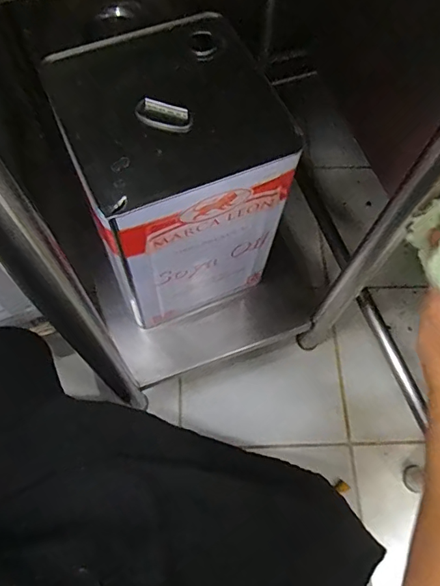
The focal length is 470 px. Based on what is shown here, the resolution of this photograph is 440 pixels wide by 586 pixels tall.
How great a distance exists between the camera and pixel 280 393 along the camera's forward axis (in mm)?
897

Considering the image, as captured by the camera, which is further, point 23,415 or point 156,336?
point 156,336

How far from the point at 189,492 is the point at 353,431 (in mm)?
410

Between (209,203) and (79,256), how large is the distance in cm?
44.2

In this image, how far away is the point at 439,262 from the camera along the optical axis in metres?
0.444

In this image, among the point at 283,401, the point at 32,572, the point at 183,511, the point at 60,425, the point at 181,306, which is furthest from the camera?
the point at 283,401

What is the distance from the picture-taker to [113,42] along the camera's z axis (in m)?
0.560

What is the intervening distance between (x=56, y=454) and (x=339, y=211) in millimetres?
763

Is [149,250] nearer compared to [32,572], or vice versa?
[32,572]

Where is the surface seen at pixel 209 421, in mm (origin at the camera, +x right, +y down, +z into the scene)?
(-20, 236, 889)

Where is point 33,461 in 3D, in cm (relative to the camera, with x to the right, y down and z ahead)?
(-21.1, 19.0, 54.4)

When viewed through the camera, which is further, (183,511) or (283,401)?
(283,401)

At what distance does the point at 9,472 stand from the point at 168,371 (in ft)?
0.933

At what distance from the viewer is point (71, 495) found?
0.510 meters

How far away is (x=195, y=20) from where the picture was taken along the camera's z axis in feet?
1.845

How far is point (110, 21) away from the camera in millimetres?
738

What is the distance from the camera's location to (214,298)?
2.581 feet

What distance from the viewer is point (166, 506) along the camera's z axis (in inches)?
20.56

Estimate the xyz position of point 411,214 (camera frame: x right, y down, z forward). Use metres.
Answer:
(0.188, -0.078, 0.463)

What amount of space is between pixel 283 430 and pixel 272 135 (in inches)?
21.58

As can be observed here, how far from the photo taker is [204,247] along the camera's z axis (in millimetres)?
599

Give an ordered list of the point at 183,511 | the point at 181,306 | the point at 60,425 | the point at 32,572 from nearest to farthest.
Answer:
the point at 32,572 < the point at 183,511 < the point at 60,425 < the point at 181,306

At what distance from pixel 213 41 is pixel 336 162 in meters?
0.570
